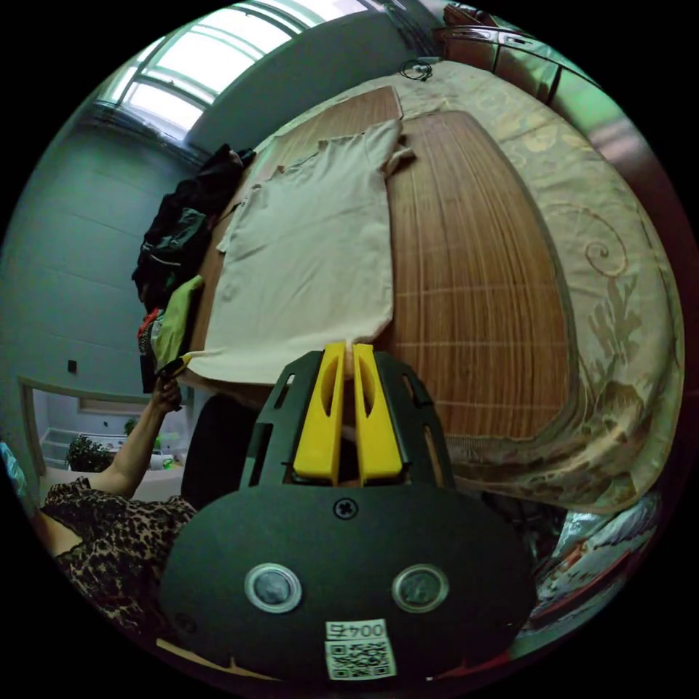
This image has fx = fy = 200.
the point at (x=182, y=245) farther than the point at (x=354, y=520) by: 61.5 centimetres.
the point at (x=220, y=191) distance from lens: 70.0 centimetres.
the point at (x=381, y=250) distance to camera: 28.3 centimetres.
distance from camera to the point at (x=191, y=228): 66.8 centimetres.
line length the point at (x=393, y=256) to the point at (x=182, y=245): 99.4 centimetres.
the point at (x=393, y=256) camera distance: 27.8 centimetres.
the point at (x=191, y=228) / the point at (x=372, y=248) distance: 97.8 centimetres.
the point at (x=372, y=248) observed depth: 29.0 centimetres.
